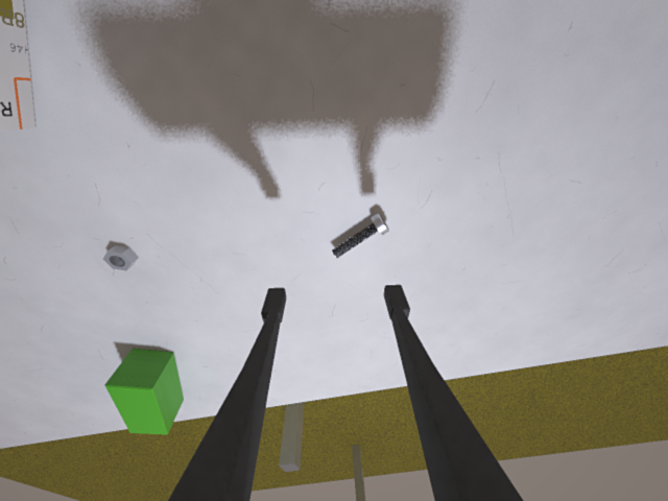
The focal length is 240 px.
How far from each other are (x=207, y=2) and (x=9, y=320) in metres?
0.311

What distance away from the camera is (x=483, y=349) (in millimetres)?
264

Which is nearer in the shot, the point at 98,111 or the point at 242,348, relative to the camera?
the point at 98,111

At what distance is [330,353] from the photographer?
257 mm

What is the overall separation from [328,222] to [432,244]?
0.277 feet

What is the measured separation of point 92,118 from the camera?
0.131 meters

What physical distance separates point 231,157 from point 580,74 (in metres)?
0.202

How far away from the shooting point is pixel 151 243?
17.5cm

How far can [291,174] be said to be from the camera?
15.2cm

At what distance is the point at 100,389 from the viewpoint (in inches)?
10.95

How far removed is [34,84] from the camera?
4.78 inches

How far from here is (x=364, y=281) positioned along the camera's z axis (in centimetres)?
20.3

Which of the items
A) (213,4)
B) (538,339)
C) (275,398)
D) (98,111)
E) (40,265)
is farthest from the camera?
(275,398)

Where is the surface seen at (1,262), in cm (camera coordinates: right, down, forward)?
(-25.2, 0.9, 17.8)

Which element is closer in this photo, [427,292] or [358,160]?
[358,160]

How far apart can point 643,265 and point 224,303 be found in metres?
0.370

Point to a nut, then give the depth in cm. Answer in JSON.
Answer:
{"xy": [119, 262], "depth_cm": 17.8}

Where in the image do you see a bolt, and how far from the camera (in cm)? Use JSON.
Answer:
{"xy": [362, 235], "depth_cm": 16.6}

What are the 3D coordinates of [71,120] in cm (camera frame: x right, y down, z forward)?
(-14.6, -7.2, 13.1)

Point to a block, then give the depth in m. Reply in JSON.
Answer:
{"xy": [146, 390], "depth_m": 0.214}
